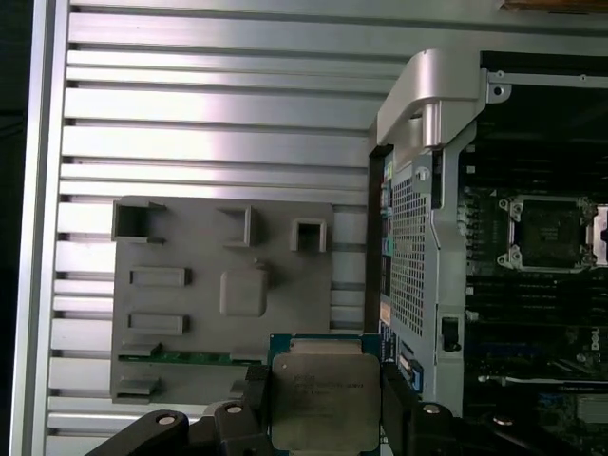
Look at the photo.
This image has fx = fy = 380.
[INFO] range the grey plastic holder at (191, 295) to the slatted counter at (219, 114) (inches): 7.4
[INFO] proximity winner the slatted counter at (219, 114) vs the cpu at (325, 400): cpu
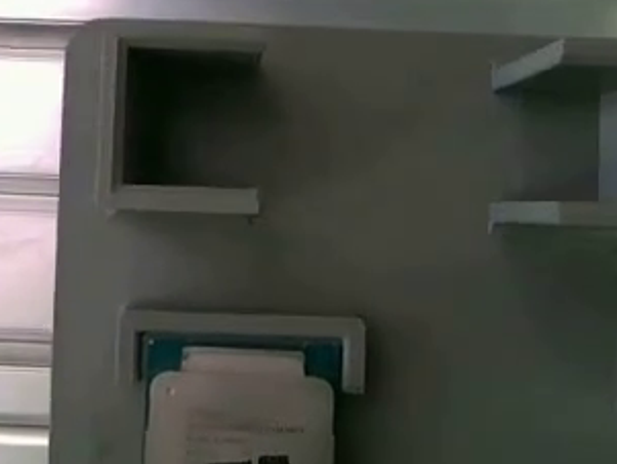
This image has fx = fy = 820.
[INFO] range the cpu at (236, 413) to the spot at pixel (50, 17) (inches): 4.3
